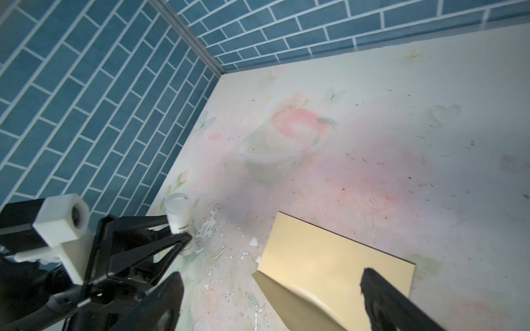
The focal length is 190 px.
Estimate the left/right move needed to align the gripper with the envelope at pixel 313,263. Answer: right by 0.074 meters
From this vantage point, how far off is the envelope at pixel 313,263? Answer: 0.304 meters
